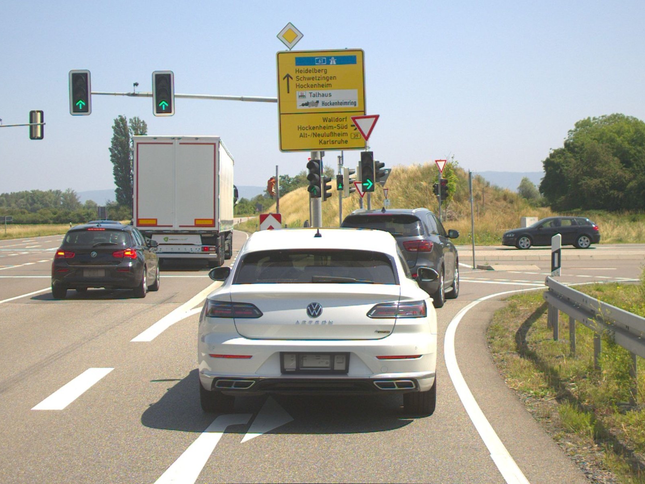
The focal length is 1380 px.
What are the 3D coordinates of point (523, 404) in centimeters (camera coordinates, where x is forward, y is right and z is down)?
(1150, 167, 134)

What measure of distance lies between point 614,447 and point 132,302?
53.3 feet

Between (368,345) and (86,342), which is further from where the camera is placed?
(86,342)

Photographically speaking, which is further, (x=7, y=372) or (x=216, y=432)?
(x=7, y=372)

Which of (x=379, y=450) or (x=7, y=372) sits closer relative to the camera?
(x=379, y=450)

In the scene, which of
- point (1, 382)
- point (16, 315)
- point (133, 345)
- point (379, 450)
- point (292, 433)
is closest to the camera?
point (379, 450)

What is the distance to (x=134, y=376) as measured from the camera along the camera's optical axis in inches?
523

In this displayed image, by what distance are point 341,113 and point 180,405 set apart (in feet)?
101

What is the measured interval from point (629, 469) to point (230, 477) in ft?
8.09

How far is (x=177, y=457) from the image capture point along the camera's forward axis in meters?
8.86

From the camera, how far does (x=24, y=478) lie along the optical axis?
26.9 feet

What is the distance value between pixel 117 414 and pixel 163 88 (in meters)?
31.2

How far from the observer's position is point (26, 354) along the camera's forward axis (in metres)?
15.5

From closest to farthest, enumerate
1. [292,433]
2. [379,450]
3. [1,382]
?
[379,450]
[292,433]
[1,382]

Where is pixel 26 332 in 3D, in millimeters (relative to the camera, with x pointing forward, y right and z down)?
(18520, -3979, 1209)

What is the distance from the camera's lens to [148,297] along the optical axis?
26.0 m

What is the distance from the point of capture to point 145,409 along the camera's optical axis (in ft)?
36.3

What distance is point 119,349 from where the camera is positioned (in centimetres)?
1595

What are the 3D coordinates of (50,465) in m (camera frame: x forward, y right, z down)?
(8.51, -1.68, 1.37)

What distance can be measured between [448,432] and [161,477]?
2.58 meters

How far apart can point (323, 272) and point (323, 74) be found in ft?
105

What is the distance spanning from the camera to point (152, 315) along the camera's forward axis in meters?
21.5

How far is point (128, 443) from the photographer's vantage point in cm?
938
